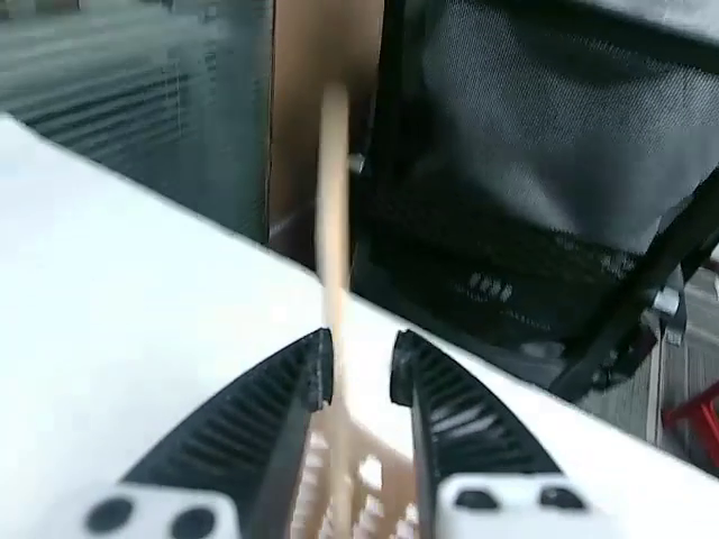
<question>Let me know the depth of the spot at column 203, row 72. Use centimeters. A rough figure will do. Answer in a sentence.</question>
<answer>Along the camera's viewing axis, the spot at column 203, row 72 is 69 cm out.</answer>
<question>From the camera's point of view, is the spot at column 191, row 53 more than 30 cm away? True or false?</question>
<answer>true</answer>
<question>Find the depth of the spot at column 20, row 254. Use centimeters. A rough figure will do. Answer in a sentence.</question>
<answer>The range from the camera to the spot at column 20, row 254 is 43 cm.</answer>
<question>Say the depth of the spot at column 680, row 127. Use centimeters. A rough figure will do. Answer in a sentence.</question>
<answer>The spot at column 680, row 127 appears at a camera distance of 48 cm.</answer>
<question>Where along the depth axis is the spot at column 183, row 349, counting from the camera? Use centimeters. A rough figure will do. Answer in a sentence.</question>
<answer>The range from the camera to the spot at column 183, row 349 is 39 cm.</answer>
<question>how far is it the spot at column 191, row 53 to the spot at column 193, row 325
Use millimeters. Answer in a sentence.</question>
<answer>The direct distance between the spot at column 191, row 53 and the spot at column 193, row 325 works out to 418 mm.</answer>
